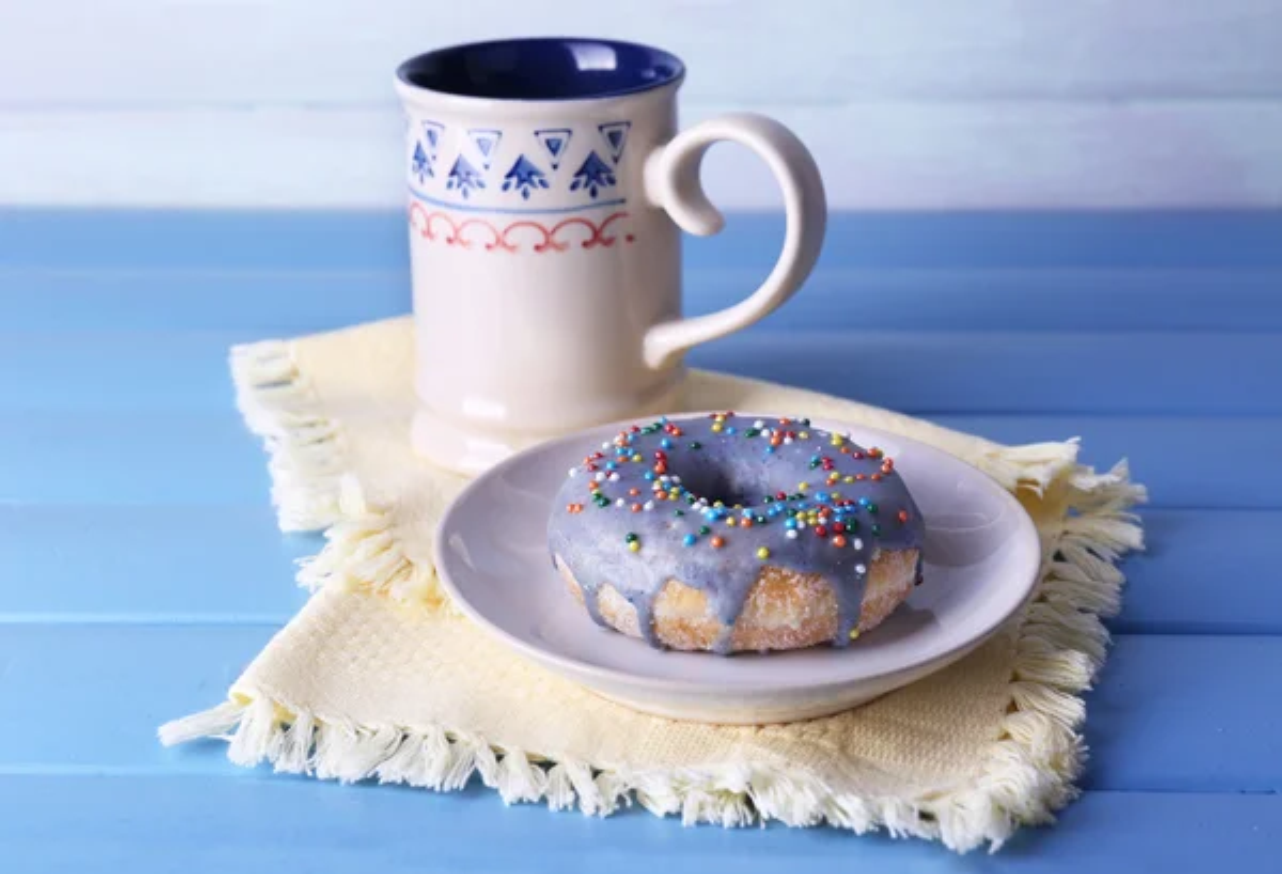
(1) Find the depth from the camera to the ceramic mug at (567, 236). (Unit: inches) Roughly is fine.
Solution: 29
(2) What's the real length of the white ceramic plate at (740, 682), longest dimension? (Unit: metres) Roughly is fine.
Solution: 0.14
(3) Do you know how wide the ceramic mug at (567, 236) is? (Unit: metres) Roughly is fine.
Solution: 0.12
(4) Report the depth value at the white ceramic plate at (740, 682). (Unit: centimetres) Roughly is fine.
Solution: 62
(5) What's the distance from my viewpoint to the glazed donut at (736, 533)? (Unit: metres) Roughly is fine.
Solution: 0.64
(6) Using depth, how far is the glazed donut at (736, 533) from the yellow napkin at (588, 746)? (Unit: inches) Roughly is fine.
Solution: 2
